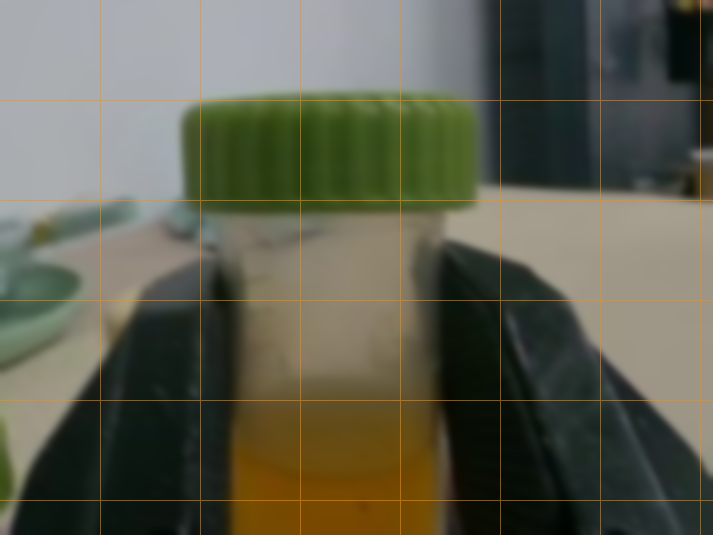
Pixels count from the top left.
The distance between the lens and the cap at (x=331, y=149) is 78 millimetres.
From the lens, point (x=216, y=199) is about 83 millimetres away.
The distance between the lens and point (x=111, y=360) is 76 millimetres.
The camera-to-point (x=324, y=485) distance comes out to 93 millimetres.
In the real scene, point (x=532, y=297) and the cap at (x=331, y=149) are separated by 25 millimetres, point to point.
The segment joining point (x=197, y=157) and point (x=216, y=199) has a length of 5 millimetres.
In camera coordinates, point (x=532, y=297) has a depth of 85 millimetres.
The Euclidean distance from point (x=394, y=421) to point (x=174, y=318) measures 27 millimetres.
